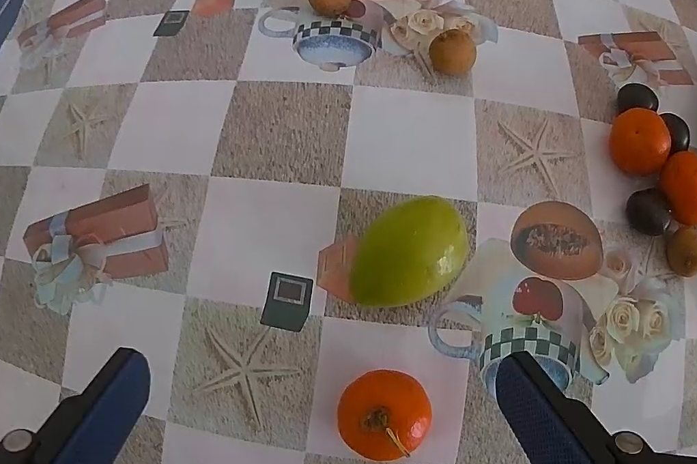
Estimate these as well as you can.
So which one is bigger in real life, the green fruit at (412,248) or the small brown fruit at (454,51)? green fruit
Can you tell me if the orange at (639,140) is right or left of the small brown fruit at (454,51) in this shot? right
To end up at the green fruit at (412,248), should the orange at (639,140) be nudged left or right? left
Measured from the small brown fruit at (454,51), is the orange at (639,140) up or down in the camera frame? down
